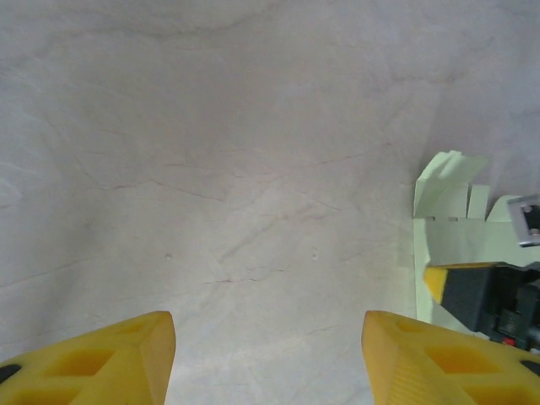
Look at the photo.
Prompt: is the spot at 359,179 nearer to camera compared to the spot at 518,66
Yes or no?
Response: yes

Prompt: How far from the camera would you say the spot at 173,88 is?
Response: 26.7 cm

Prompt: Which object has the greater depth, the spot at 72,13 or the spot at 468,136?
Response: the spot at 468,136

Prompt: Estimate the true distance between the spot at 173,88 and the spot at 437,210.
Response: 33.0 cm

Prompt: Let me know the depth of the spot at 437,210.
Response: 40.1 cm

